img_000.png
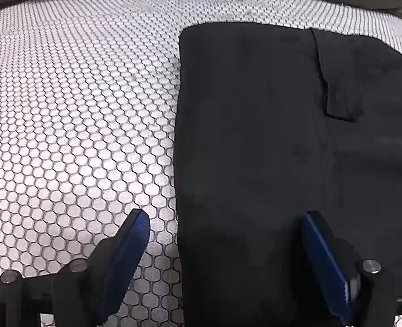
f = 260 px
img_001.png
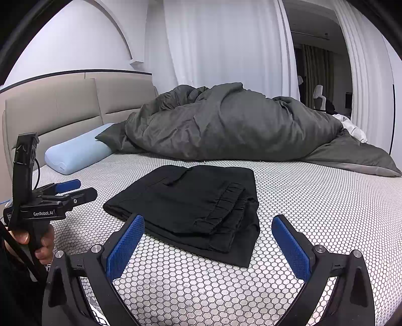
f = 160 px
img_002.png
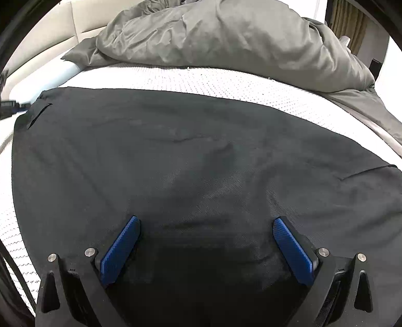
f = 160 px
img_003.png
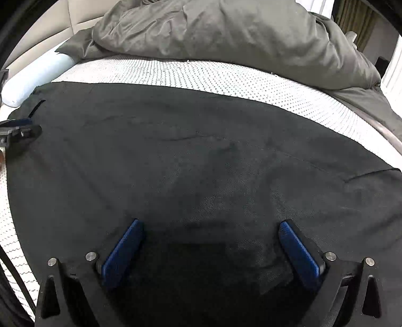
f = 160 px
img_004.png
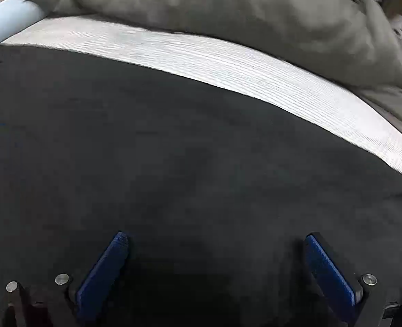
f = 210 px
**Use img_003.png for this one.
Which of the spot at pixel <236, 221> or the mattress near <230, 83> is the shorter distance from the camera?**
the spot at pixel <236, 221>

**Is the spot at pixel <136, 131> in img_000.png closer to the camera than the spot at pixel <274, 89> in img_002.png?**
yes

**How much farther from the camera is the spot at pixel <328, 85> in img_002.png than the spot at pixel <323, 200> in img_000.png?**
18.3 cm

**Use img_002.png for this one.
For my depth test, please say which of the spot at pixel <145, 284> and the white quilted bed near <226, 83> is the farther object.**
the white quilted bed near <226, 83>

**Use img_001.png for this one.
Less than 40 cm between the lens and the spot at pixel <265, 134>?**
no

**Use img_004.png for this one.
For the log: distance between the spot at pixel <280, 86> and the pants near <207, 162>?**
23.1 cm

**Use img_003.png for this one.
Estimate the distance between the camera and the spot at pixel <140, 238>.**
10.0 cm

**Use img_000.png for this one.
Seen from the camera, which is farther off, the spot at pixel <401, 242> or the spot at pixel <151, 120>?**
the spot at pixel <151, 120>

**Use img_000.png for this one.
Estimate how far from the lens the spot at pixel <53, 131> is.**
18.0 cm

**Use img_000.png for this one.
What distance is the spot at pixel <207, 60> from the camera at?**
17.8 cm

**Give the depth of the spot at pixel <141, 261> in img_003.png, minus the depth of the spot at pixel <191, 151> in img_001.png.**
-55.8 cm

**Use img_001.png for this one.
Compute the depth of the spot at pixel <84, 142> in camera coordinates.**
67.1 cm

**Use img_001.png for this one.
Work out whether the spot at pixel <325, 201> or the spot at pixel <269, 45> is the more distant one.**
the spot at pixel <269, 45>

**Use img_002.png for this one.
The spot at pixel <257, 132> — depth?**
16.8 cm

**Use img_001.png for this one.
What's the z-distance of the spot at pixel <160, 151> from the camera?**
69.9 cm

